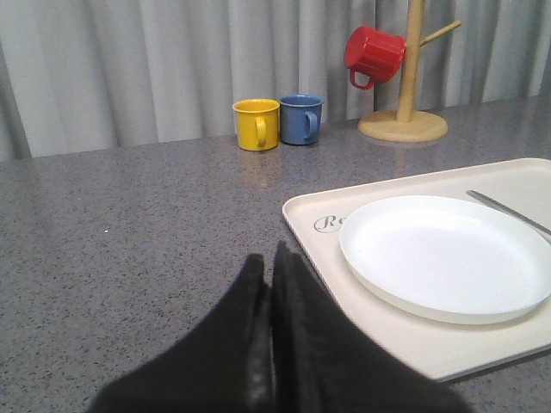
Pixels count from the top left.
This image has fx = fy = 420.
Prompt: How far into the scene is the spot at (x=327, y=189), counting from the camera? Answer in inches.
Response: 21.7in.

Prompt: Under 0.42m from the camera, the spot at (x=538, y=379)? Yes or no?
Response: Yes.

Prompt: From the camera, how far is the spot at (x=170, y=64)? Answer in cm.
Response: 69.2cm.

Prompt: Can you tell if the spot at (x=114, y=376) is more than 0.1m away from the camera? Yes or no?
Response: Yes.

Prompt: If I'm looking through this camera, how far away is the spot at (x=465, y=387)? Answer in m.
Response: 0.279m.

